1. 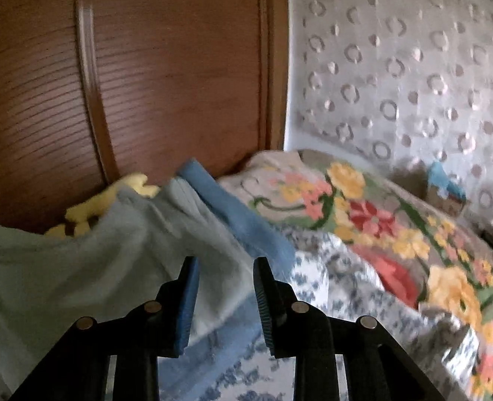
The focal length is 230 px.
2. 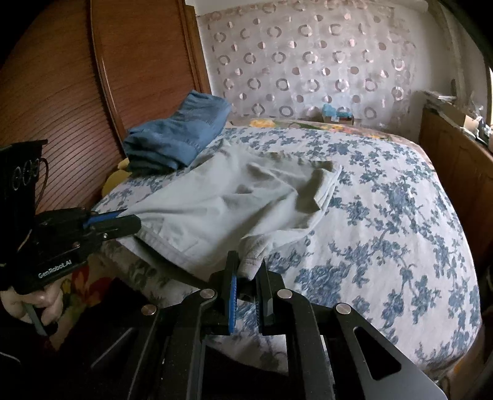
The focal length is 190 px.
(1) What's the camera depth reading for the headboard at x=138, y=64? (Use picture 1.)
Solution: 53.4 centimetres
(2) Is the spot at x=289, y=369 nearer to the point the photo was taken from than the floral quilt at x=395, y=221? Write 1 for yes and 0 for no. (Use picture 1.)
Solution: 1
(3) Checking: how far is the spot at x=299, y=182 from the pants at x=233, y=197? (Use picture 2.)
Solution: 9.1 centimetres
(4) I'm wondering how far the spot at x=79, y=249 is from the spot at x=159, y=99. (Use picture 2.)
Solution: 104.0 centimetres
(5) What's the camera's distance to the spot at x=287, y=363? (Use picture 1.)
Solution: 17.8 centimetres
